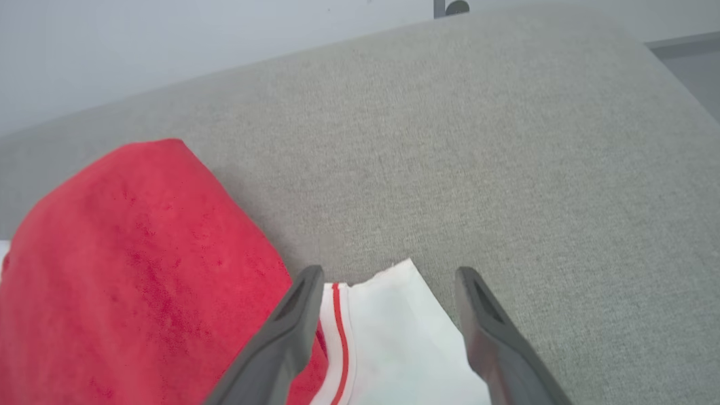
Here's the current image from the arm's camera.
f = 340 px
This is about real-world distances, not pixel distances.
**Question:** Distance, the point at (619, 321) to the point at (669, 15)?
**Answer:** About 780 millimetres apart.

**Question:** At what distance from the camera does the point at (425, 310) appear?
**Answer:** Around 182 millimetres.

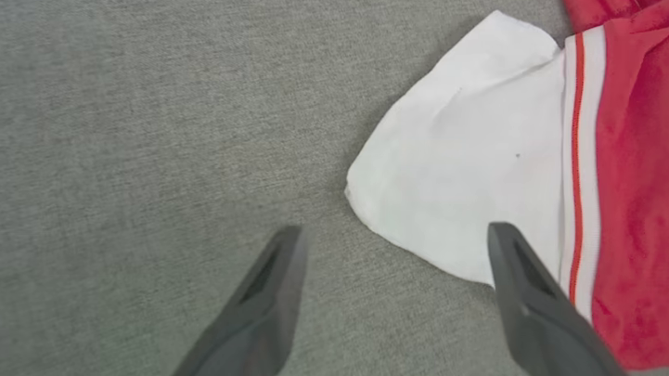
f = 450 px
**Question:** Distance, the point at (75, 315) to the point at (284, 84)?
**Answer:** About 111 millimetres apart.

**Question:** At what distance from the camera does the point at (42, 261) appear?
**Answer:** Around 165 millimetres.

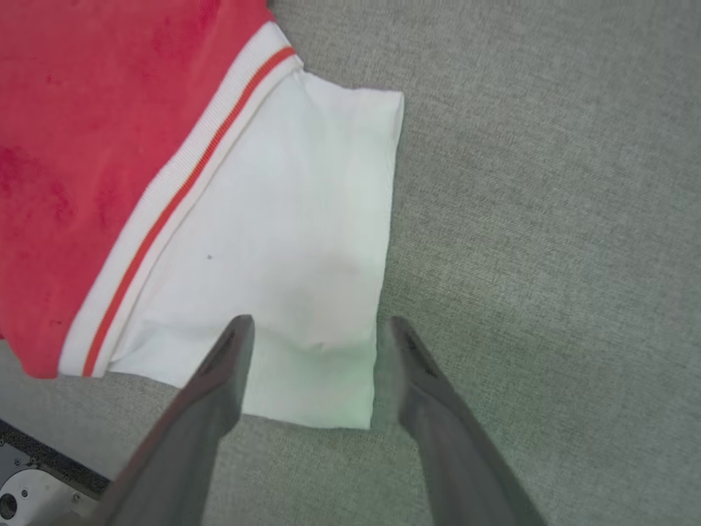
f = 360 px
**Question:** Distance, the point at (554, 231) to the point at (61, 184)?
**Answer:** About 188 millimetres apart.

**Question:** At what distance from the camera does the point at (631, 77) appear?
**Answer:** Around 146 millimetres.

